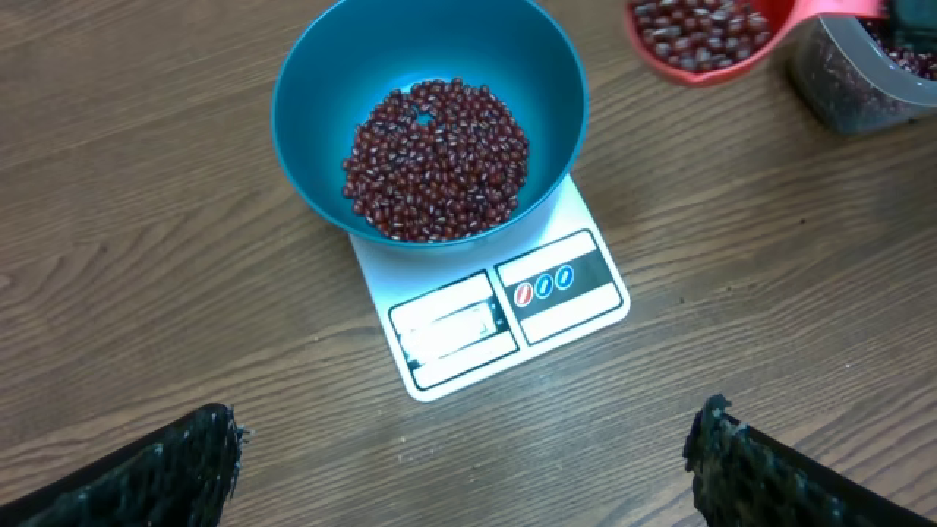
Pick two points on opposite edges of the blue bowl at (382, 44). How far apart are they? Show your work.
Physical size ~ 16.4 cm
Edge pixels: (273, 123), (586, 123)
Size in the image = 586 - 273 = 313 px
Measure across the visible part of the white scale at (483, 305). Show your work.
Physical size ~ 15.1 cm
Edge pixels: (381, 322), (602, 239)
Size in the image = sqrt((602 - 381)**2 + (322 - 239)**2) = 236 px
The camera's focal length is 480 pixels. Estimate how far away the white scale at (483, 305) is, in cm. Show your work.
Depth = focal length * physical size / size in the image = 480 * 15.1 / 236 = 30.7 cm
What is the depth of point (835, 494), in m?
0.062
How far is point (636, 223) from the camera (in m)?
0.334
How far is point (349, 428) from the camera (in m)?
0.300
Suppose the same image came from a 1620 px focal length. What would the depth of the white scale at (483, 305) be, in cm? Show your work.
Depth = focal length * physical size / size in the image = 1620 * 15.1 / 236 = 103.7 cm
